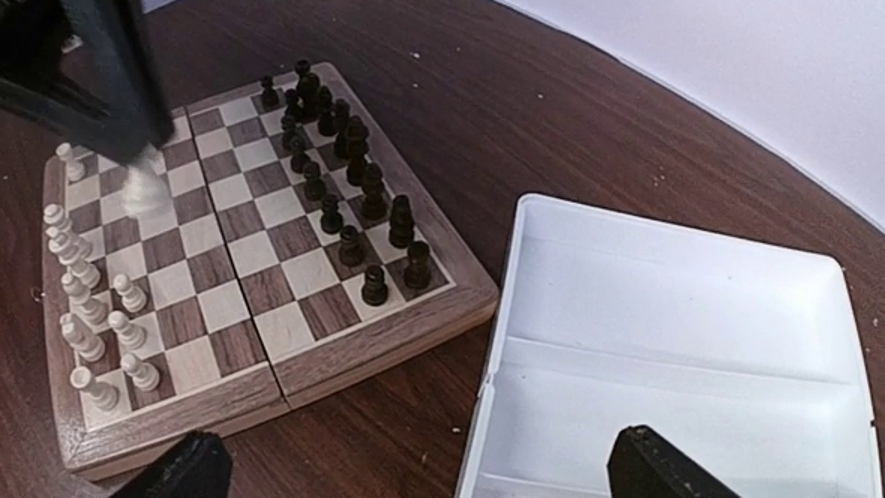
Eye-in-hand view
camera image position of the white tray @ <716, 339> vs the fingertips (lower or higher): Higher
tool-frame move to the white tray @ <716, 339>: Right by 20.9 cm; down by 12.7 cm; forward by 17.2 cm
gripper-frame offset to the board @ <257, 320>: Left by 9.4 cm; down by 9.7 cm; forward by 16.9 cm
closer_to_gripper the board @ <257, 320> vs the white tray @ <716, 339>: The board
